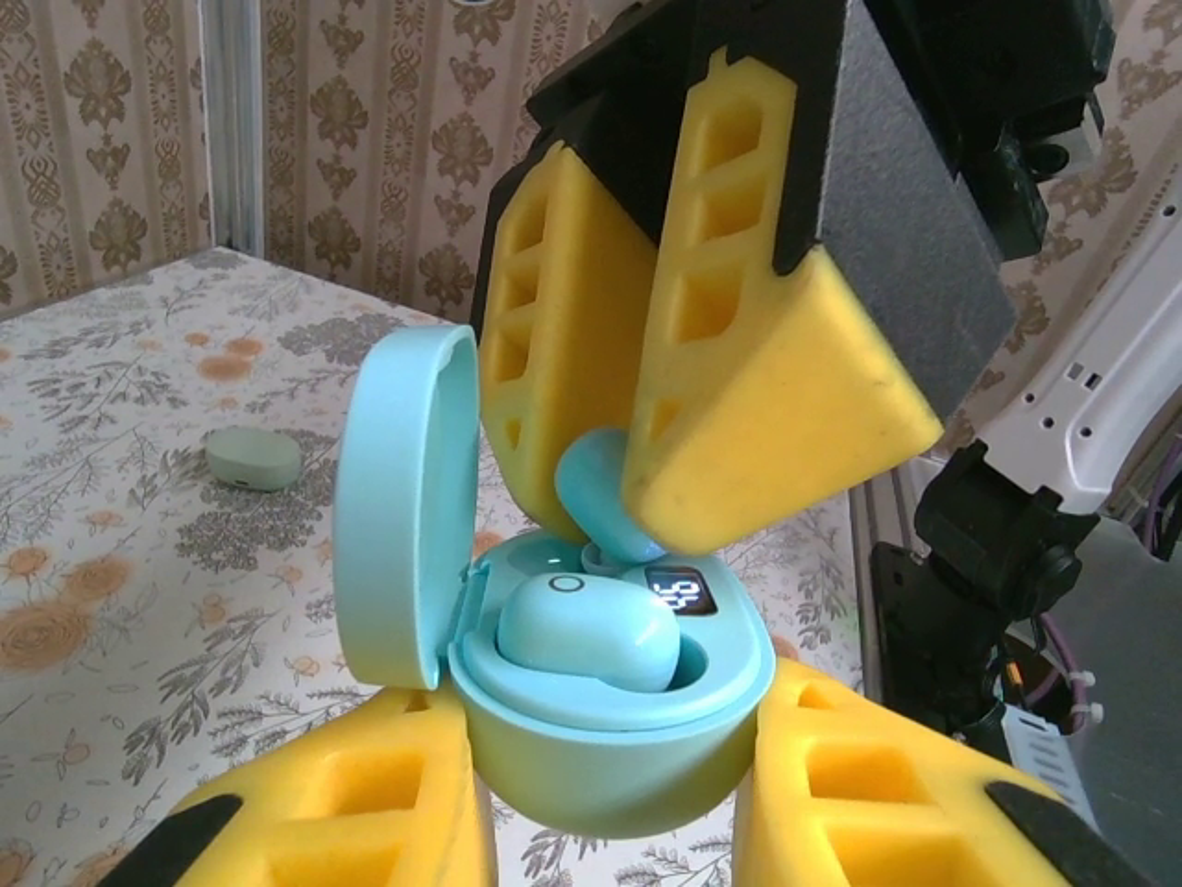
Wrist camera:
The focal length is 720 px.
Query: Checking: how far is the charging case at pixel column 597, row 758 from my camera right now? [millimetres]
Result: Approximately 70 millimetres.
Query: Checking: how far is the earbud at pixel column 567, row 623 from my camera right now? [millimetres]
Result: Approximately 78 millimetres.
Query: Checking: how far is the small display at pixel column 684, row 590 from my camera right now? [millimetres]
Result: Approximately 97 millimetres.
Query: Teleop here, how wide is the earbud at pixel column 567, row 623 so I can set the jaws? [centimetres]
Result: Maybe 1.2 centimetres.
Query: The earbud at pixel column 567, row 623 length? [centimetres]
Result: 2.0 centimetres or so.
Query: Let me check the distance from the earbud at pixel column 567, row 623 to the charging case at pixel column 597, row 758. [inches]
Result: Estimated: 0.6 inches.
